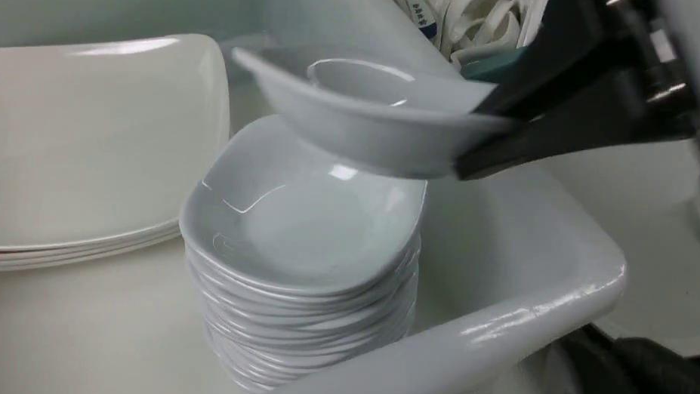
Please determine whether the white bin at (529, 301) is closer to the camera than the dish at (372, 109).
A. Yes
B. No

B

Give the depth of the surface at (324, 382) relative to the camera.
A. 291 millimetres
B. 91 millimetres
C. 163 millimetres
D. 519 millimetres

A

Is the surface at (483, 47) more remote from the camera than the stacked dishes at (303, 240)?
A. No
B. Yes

B

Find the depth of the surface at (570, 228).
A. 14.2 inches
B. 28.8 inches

A

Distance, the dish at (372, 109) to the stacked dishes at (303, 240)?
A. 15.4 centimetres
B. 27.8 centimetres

A

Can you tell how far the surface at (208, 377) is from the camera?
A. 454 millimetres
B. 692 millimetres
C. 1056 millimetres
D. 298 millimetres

A

